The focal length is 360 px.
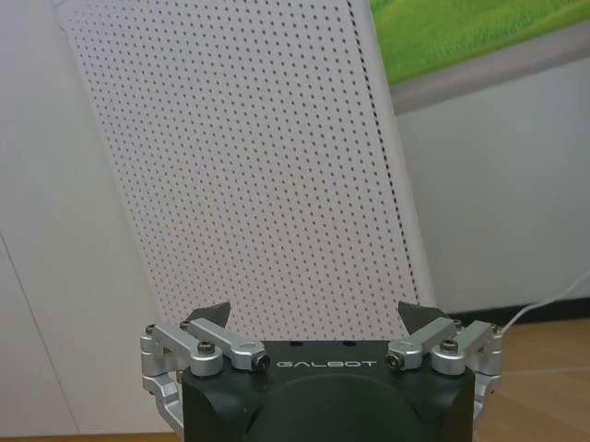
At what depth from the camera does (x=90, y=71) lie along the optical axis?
2.238 ft

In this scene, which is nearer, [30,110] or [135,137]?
[135,137]

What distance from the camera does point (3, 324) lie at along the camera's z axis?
97.1cm

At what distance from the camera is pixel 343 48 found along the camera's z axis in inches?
21.86

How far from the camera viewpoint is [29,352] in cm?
96.7

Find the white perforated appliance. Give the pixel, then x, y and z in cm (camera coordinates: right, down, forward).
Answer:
[250,165], at (-8.2, -11.2, 63.5)

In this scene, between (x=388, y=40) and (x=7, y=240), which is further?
(x=388, y=40)

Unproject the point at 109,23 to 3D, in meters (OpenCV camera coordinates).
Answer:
(-0.341, -0.374, 0.649)

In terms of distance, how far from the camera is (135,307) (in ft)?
2.719

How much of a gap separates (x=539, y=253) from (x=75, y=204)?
48.20 inches

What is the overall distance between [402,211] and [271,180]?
0.227 meters

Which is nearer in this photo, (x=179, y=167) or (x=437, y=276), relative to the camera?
(x=179, y=167)

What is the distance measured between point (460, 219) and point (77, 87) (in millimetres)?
1029

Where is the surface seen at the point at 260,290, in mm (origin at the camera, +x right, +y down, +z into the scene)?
(-69, 116, 683)

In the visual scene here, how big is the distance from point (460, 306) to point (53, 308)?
45.13 inches

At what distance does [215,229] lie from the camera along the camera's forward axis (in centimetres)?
68.1

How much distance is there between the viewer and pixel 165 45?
63.0 centimetres

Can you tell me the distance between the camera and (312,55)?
569 millimetres
